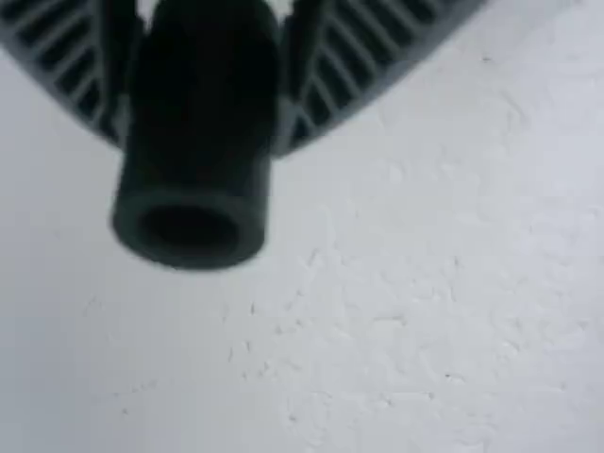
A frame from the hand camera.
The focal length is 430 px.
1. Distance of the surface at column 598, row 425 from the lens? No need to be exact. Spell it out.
two hundred forty-seven millimetres
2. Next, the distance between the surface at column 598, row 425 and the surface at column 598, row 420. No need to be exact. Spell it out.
three millimetres
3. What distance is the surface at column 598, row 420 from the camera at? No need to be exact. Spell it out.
two hundred forty-eight millimetres
